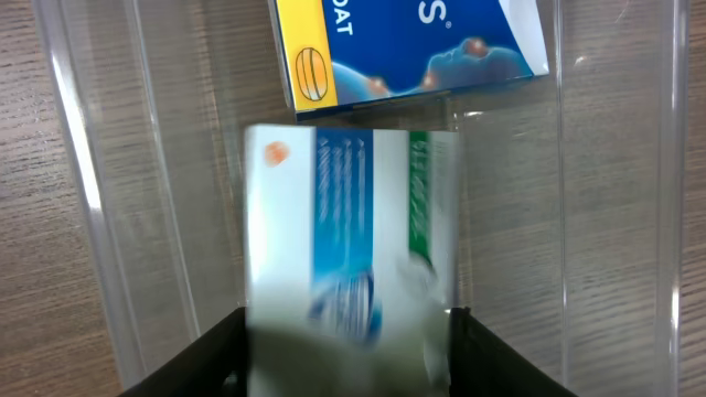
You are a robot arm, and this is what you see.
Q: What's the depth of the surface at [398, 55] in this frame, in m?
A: 0.098
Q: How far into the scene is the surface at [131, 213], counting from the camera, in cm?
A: 15.9
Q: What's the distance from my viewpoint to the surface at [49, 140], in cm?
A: 15.0
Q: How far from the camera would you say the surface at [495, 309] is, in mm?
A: 197
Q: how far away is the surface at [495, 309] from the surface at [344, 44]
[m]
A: 0.165
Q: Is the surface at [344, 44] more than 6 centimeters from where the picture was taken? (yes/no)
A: Yes
